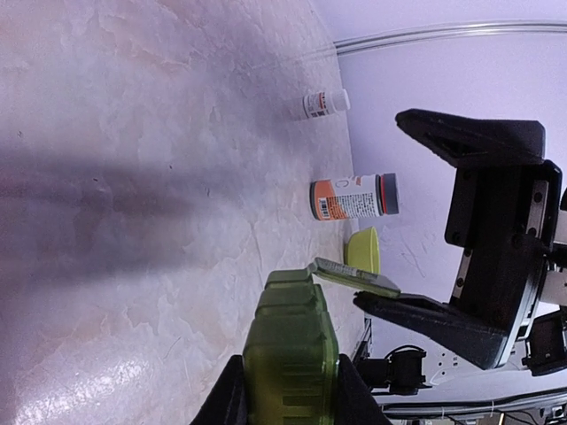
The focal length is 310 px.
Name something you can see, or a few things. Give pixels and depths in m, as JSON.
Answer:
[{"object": "small white bottle", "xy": [326, 104], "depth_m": 0.400}, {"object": "lime-green bowl", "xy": [363, 250], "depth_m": 0.512}, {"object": "containers", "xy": [291, 350], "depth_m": 0.072}, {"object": "orange-labelled pill bottle", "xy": [354, 197], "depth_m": 0.369}]

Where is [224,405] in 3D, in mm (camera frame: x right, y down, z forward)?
(-15, 46, 65)

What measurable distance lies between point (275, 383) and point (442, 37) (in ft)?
2.95

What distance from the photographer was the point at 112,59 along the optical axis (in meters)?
0.13

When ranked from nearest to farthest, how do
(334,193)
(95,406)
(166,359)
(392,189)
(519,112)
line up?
(95,406), (166,359), (392,189), (334,193), (519,112)

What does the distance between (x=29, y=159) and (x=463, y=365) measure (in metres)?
0.64

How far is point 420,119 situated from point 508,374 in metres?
0.88

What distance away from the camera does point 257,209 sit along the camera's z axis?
0.861 ft

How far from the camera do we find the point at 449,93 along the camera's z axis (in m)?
0.68

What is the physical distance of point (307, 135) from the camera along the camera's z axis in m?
0.41

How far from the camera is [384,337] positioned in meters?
0.77

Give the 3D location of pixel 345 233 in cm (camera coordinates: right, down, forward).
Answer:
(10.9, 3.6, 55.8)

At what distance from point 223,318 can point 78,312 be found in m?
0.11

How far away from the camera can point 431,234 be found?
712 mm

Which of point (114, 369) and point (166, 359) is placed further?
point (166, 359)

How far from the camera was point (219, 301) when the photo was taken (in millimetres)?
200

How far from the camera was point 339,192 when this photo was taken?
0.38m

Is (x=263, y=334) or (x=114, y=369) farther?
(x=114, y=369)
